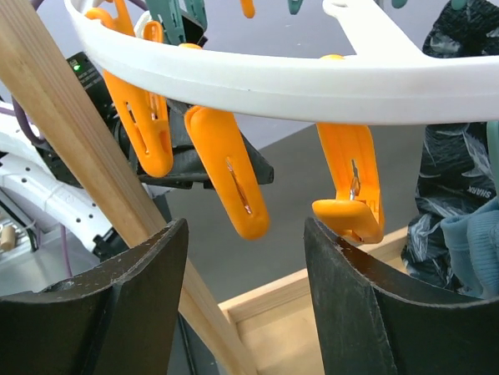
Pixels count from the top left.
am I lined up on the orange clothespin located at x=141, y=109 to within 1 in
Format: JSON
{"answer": false}
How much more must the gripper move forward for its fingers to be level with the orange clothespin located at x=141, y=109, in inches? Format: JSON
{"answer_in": 1.6}
